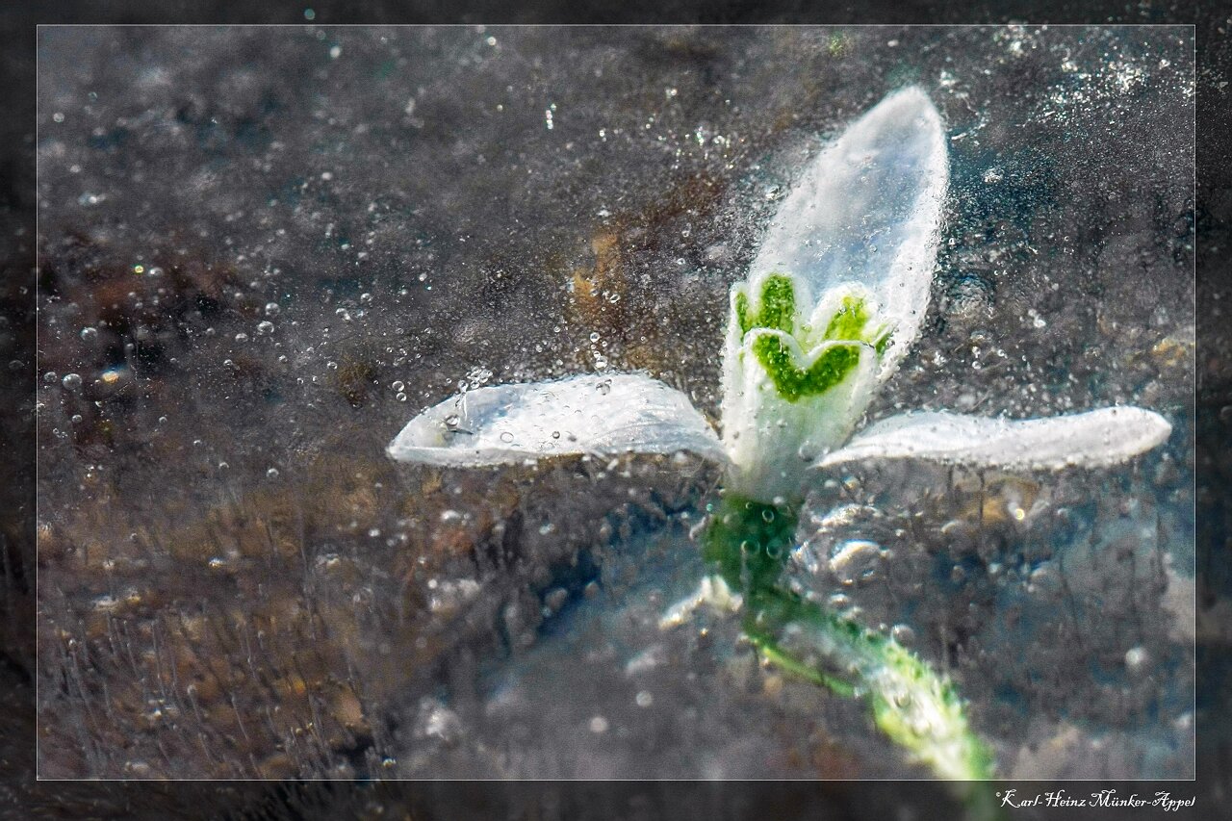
### Is the gap between the camera and the green stem at pixel [840, 644] smaller than 40 millimeters? Answer yes or no.
no

### Distance from camera to the white petal at pixel [1012, 439]: does it exceed 50 millimeters? Answer yes or no.
yes

### depth from camera for the point at [357, 207]
Tell me briefly.
Depth: 102 millimeters.

### What's nearer the camera in this picture, the snowdrop flower at pixel [808, 414] or the point at [492, 148]? Tell me briefly.
I'd say the snowdrop flower at pixel [808, 414].

### Compute the norm of the vector from the green stem at pixel [840, 644] to the snowdrop flower at pixel [808, 414]. Tell me briefly.
~13 millimeters

